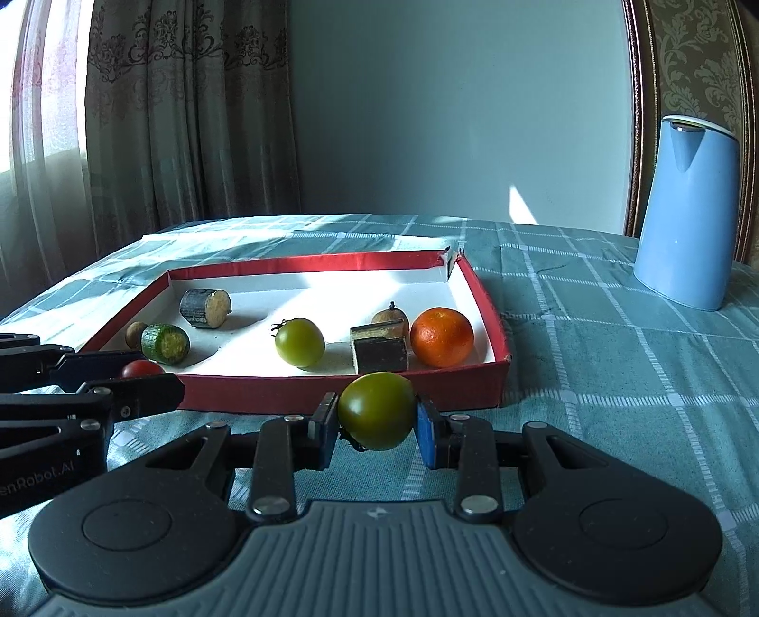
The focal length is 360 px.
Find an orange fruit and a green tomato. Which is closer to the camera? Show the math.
Orange fruit: at (441, 332), depth: about 22.9 cm
Green tomato: at (378, 406), depth: about 12.5 cm
Comparison: 12.5 < 22.9
Closer: green tomato
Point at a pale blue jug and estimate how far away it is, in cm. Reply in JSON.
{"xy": [678, 253], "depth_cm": 30.9}
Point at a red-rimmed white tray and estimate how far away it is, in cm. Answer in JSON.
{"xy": [314, 284], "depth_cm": 36.2}
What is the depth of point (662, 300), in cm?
32.8
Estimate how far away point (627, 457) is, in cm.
15.3
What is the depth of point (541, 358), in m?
0.243
